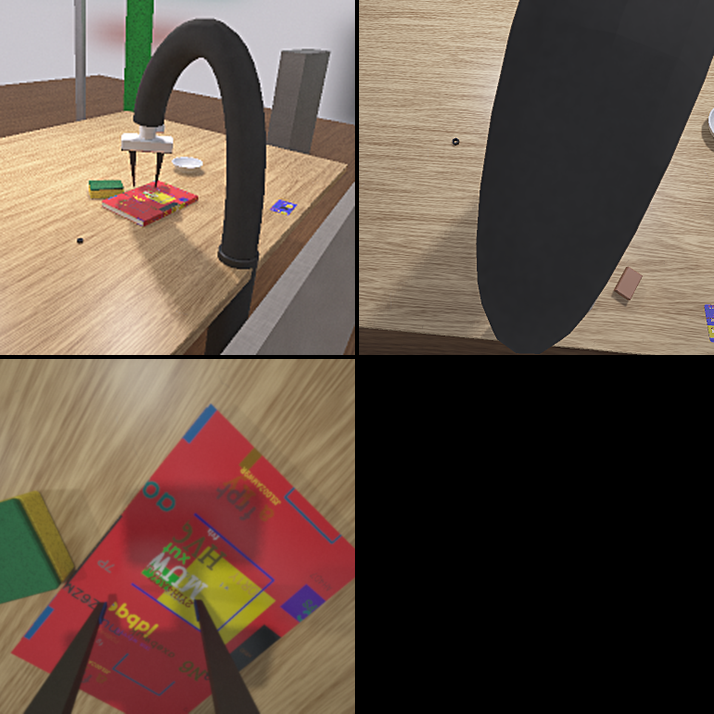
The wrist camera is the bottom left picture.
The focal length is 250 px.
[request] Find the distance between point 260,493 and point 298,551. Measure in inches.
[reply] 1.9 inches.
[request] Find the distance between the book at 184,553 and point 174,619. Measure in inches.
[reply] 2.1 inches.
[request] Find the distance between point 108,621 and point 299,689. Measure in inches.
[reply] 7.5 inches.
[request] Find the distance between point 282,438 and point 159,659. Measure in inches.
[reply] 7.2 inches.
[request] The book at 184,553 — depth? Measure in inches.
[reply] 6.5 inches.
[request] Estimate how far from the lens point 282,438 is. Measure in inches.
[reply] 6.2 inches.
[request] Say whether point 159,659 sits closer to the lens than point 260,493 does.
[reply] Nope.
